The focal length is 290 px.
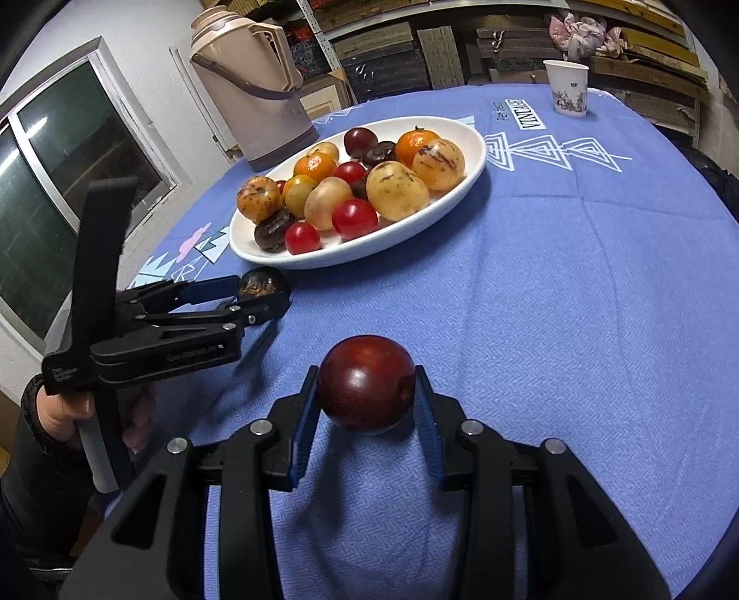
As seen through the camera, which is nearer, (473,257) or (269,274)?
(473,257)

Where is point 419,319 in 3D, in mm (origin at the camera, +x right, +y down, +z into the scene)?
(31, 9, 159)

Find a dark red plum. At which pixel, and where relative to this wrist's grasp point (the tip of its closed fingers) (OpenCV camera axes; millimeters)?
[366,383], offset (0, -7, -27)

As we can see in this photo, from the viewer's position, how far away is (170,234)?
1.513 feet

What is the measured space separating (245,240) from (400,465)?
0.230 metres

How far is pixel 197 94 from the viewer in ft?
3.403

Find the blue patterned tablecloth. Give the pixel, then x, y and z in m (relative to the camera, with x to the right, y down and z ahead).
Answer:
[577,300], at (0.118, -0.002, 0.126)

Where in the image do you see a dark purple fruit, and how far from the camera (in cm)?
(263, 286), 20.1 cm

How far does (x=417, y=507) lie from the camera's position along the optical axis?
0.321ft

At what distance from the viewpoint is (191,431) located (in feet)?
0.534

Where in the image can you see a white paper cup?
[568, 87]

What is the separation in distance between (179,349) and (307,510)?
0.101 metres

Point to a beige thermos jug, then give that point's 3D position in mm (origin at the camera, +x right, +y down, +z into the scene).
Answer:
(254, 87), at (-185, -362, 345)

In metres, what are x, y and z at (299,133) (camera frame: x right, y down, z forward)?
(-0.125, -0.327, 0.461)

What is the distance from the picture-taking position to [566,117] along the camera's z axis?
26.0cm

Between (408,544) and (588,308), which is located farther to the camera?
(588,308)

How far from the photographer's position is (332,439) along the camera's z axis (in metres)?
0.132

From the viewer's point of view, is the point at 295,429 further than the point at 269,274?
No

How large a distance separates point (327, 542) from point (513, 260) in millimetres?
187

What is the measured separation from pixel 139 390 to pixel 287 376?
0.104m

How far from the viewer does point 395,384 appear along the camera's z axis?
0.104 meters

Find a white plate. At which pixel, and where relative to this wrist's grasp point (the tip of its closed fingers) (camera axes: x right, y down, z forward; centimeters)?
(462,184), offset (6.1, -11.4, 3.4)

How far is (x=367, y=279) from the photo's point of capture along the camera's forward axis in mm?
194
